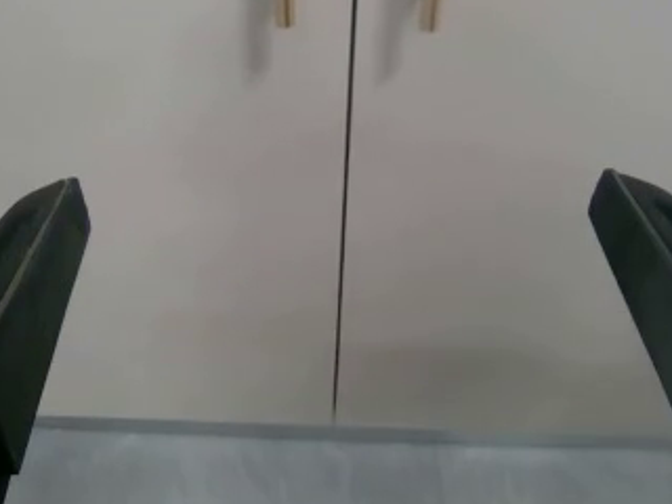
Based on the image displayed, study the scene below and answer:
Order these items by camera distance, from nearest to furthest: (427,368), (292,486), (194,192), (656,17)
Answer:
(656,17) → (194,192) → (427,368) → (292,486)

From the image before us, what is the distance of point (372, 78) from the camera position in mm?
411

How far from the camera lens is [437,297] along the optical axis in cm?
56.5

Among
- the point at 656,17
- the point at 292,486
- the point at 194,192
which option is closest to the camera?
the point at 656,17

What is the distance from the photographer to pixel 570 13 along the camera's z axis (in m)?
0.383

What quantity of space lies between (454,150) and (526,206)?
7.7cm

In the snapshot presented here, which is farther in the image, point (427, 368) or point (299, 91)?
point (427, 368)

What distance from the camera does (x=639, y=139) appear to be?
450mm

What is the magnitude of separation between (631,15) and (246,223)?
0.920 ft

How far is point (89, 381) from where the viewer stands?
648 mm

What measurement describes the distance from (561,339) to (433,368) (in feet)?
0.380

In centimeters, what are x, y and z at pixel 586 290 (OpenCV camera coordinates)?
(20.0, 3.0, 56.0)

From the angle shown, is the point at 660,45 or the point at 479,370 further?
the point at 479,370

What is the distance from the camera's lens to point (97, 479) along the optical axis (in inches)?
31.13

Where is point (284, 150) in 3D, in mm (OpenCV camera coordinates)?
(-35, -68, 448)

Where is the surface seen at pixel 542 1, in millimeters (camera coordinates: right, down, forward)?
(113, -139, 377)

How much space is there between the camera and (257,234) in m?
0.505

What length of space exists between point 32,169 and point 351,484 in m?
0.530

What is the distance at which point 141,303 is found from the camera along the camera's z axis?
0.562 m

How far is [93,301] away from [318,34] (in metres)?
0.307

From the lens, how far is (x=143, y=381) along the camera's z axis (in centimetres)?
65.0

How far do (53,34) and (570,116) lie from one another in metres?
0.319

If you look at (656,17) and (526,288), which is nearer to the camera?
(656,17)
